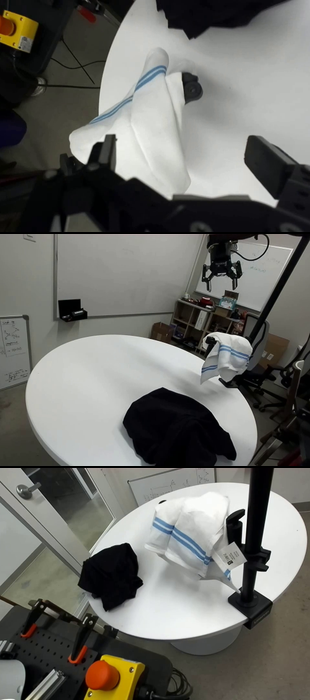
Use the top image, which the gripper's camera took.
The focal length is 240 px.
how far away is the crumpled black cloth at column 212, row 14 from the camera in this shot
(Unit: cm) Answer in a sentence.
The crumpled black cloth at column 212, row 14 appears at a camera distance of 52.4 cm.

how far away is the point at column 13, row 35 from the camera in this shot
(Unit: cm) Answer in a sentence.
The point at column 13, row 35 appears at a camera distance of 50.7 cm.

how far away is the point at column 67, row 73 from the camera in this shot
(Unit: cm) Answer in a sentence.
The point at column 67, row 73 appears at a camera distance of 152.7 cm.

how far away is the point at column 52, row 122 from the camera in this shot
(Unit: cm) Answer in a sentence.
The point at column 52, row 122 appears at a camera distance of 155.0 cm.

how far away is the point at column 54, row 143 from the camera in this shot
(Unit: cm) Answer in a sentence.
The point at column 54, row 143 appears at a camera distance of 154.0 cm.

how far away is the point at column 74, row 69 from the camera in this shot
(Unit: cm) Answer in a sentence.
The point at column 74, row 69 appears at a camera distance of 151.0 cm.

